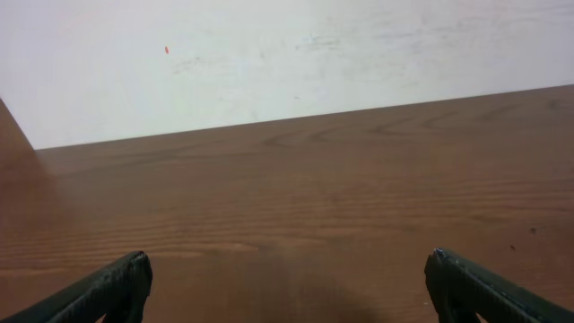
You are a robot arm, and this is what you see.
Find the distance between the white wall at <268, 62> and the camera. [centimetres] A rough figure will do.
57 centimetres
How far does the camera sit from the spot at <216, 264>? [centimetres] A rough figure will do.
31 centimetres
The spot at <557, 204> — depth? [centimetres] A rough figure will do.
33 centimetres
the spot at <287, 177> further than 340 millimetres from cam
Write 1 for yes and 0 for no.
1
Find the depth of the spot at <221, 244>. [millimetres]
335 millimetres
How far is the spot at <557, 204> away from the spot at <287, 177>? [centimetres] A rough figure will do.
33 centimetres
